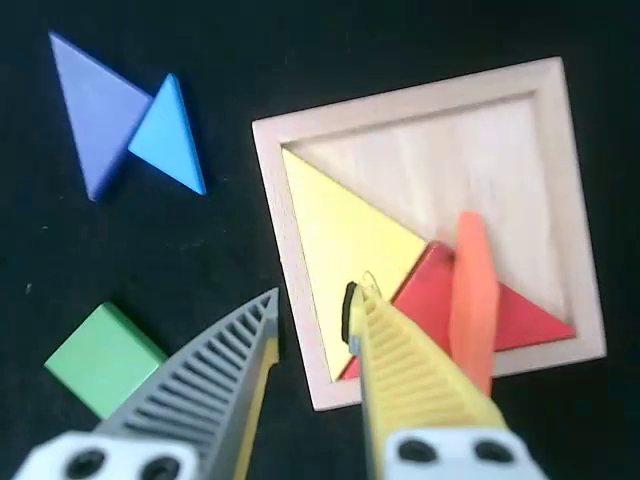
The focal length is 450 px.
What's the distance from my viewpoint to the spot at x=172, y=297? I need it in centimetres. Just the number.
18.5
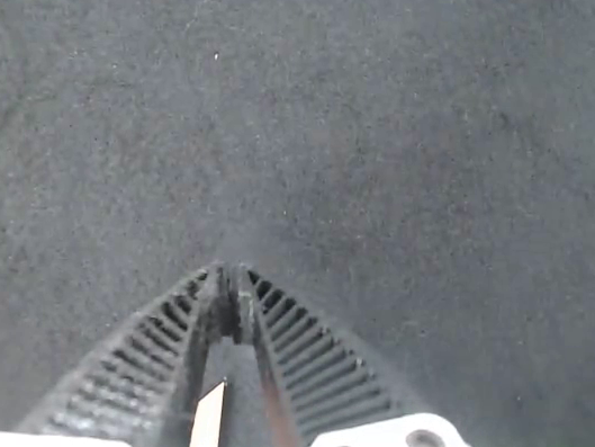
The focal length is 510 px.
What's the distance from my viewpoint to the spot at x=207, y=166? I need it in centimetres. Just the number.
16.7
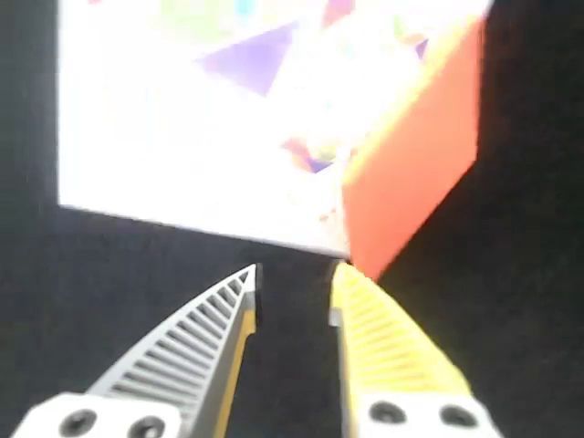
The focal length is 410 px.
What's the distance from my viewpoint to the spot at x=106, y=127? I need it in centimetres. Just the number.
10.9
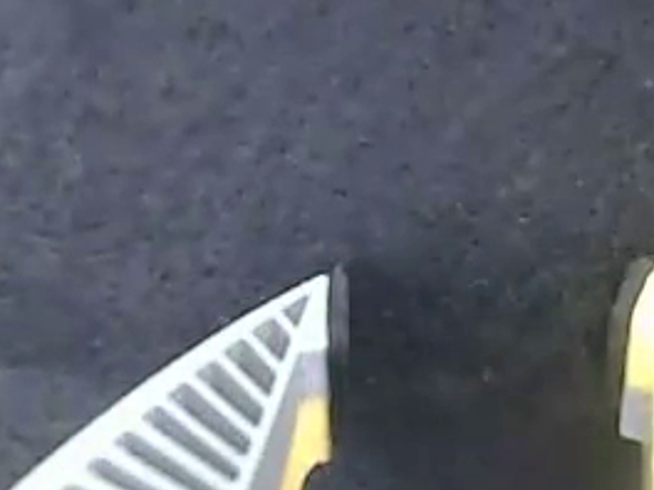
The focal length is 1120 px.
What's the distance from my viewpoint to the spot at x=189, y=16? I need it in centimetres. Just the number.
11.1
